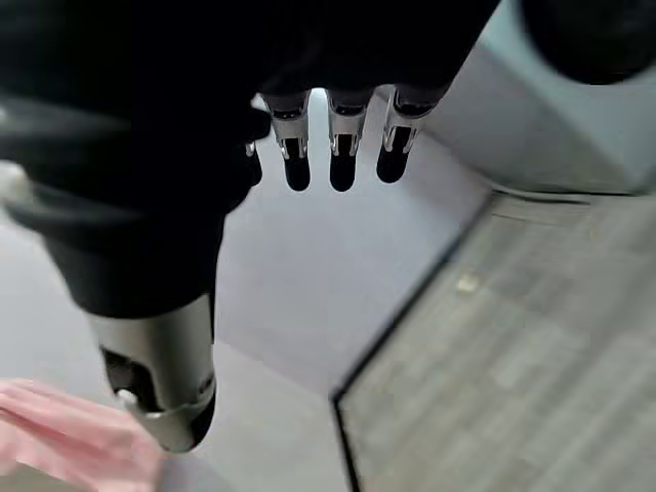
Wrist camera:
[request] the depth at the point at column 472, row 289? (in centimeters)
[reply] around 105.5 cm
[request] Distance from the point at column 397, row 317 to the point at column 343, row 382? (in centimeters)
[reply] around 31.9 cm
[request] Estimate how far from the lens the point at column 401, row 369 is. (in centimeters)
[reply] around 115.3 cm
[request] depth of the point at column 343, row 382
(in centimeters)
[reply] around 121.5 cm
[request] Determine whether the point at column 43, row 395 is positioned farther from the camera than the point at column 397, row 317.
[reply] no
